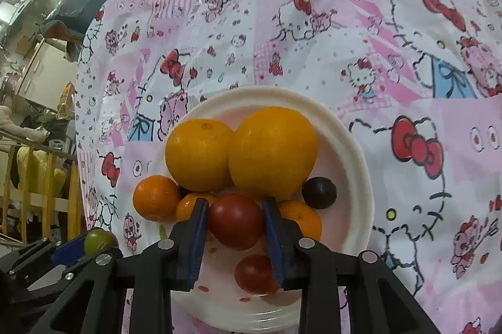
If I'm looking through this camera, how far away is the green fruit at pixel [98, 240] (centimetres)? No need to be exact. 13 centimetres
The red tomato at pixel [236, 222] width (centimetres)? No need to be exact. 3 centimetres
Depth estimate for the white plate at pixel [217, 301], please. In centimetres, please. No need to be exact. 14 centimetres
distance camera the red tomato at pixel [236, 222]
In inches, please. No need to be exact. 4 inches
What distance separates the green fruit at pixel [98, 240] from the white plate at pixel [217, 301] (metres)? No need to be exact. 0.11 metres
